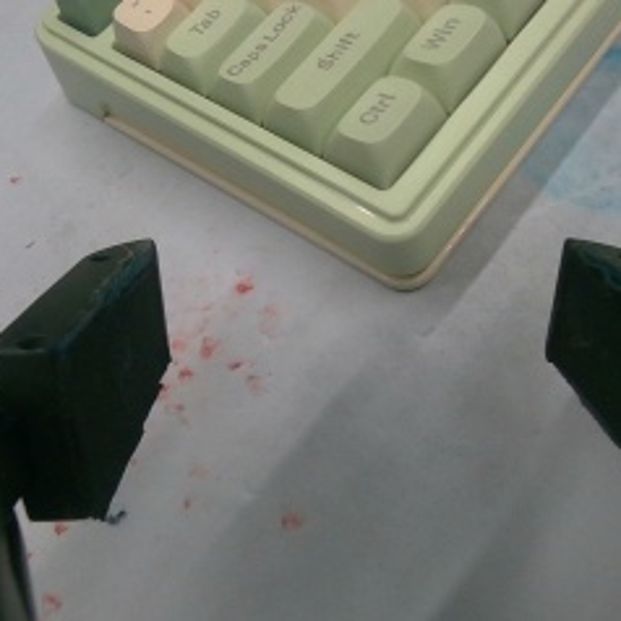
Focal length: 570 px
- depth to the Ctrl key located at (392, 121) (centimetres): 12
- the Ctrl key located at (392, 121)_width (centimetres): 2
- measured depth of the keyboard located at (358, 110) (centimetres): 12
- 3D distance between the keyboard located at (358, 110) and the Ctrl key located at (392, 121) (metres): 0.01
